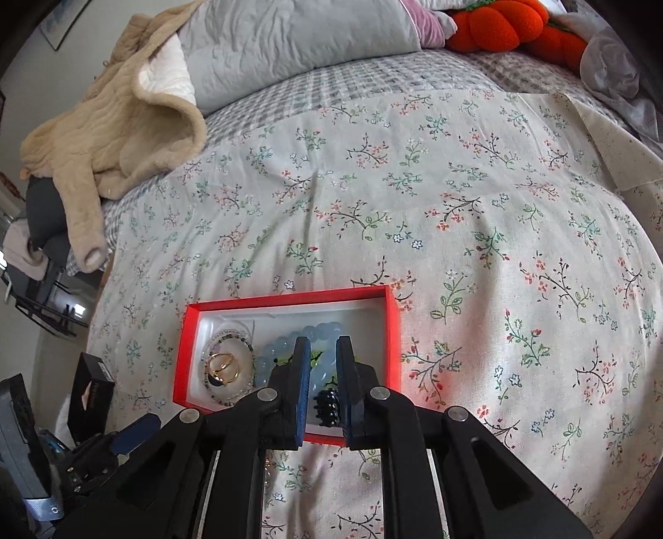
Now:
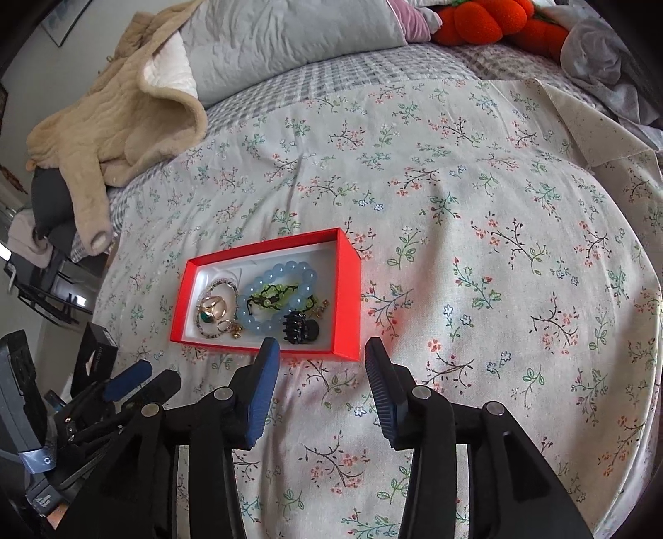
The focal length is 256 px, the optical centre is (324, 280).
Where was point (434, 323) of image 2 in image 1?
[484, 388]
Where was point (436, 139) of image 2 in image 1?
[469, 159]
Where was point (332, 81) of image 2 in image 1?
[346, 88]
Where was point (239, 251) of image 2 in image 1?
[252, 301]
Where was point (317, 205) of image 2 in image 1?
[342, 238]
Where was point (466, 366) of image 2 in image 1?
[512, 428]
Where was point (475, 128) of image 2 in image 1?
[508, 147]
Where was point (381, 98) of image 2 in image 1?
[405, 109]
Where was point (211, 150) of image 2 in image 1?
[210, 163]
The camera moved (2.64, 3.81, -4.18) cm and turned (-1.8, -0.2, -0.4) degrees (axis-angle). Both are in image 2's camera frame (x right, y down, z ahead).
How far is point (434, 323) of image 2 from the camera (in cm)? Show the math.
In image 1: (484, 388)
Lens distortion: too large to triangulate
Depth by eye ≈ 18.6 cm
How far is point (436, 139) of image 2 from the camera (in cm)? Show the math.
In image 1: (469, 159)
Lens distortion: too large to triangulate
Depth by eye ≈ 29.4 cm
